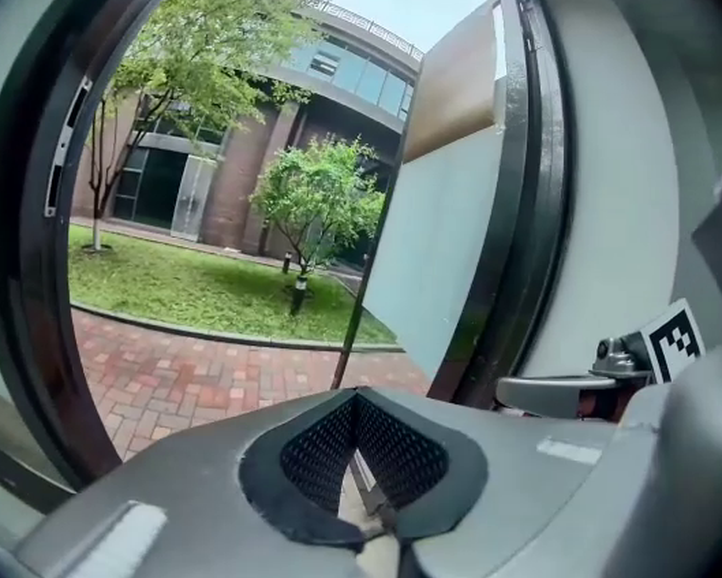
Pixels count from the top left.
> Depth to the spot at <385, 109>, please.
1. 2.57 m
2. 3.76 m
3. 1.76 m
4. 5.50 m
4
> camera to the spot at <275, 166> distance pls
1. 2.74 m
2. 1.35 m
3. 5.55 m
1
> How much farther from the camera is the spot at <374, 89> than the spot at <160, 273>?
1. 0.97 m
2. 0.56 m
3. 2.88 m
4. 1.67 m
3
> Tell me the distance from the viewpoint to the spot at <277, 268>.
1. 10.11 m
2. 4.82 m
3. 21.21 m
2
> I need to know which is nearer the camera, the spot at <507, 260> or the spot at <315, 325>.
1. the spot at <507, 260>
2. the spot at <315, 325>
1
